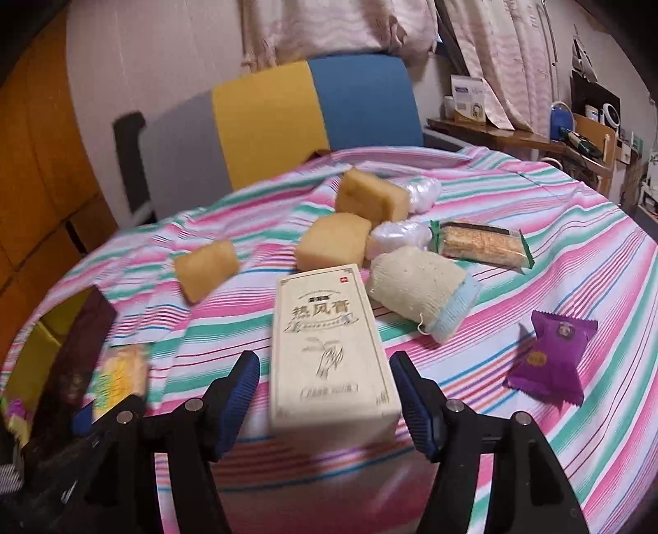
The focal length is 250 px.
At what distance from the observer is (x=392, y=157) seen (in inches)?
17.01

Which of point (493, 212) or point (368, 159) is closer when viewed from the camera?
point (493, 212)

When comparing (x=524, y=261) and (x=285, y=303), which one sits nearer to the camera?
(x=285, y=303)

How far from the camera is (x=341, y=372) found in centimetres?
8.6

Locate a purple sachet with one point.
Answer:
(551, 357)

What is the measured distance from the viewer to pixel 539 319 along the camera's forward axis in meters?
0.130

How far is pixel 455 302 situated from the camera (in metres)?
0.142

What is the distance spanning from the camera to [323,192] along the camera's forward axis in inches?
13.48

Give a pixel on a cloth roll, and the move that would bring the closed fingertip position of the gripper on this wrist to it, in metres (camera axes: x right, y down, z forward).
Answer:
(419, 296), offset (0.060, -0.031, 0.023)

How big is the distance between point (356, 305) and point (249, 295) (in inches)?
4.91

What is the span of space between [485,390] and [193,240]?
391mm

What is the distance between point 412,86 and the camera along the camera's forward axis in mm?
891

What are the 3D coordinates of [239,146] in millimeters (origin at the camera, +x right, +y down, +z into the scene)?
(-298, -504, 768)

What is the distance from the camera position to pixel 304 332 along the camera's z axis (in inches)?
4.06

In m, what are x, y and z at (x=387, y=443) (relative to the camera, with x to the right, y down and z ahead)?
(0.034, 0.084, 0.114)

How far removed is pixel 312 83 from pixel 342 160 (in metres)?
0.584

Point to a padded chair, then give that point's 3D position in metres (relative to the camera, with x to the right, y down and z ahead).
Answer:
(287,119), at (-0.124, -0.586, 0.737)

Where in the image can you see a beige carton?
(329,349)

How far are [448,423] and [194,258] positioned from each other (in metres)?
0.244

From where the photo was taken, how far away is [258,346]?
0.584 ft

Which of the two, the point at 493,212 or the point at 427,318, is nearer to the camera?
the point at 427,318
